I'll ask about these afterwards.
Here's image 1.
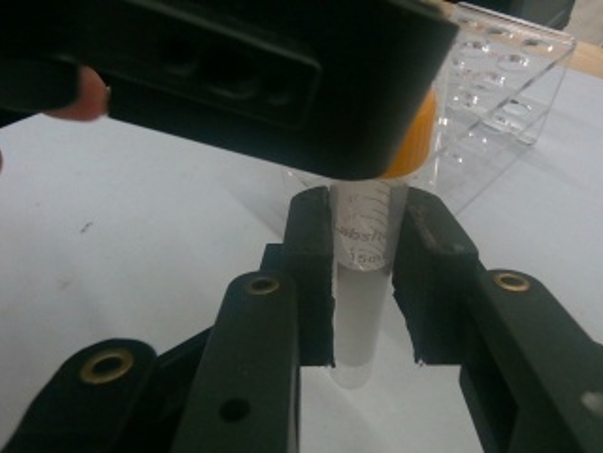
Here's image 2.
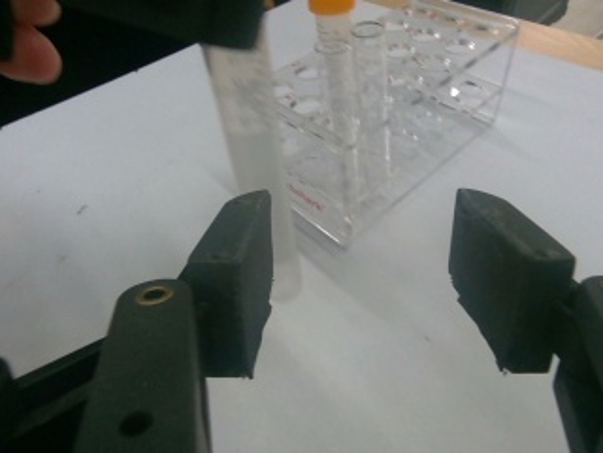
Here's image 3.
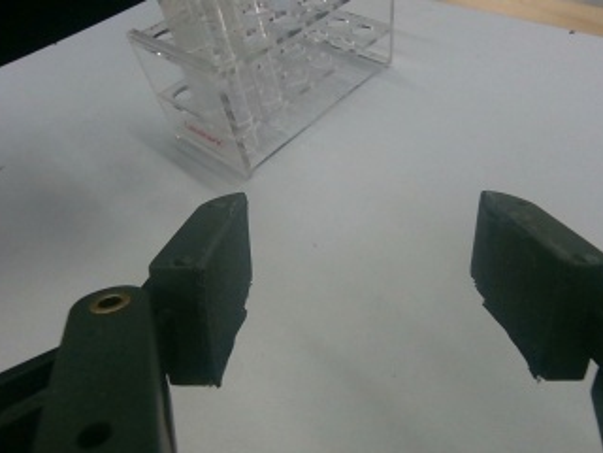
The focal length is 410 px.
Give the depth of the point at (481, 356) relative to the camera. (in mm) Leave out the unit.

167

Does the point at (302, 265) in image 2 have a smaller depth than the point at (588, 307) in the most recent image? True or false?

false

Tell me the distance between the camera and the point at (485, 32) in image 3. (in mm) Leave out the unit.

328

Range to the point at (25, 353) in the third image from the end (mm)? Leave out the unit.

204

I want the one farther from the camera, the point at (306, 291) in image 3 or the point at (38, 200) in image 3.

point at (38, 200) in image 3

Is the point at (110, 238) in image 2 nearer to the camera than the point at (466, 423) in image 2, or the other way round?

point at (466, 423) in image 2

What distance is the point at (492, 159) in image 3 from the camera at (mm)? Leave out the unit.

237

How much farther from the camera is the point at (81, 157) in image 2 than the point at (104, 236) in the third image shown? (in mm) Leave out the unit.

81

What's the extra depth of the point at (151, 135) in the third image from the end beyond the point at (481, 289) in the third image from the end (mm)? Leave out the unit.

245

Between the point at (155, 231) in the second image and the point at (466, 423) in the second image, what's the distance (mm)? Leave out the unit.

201

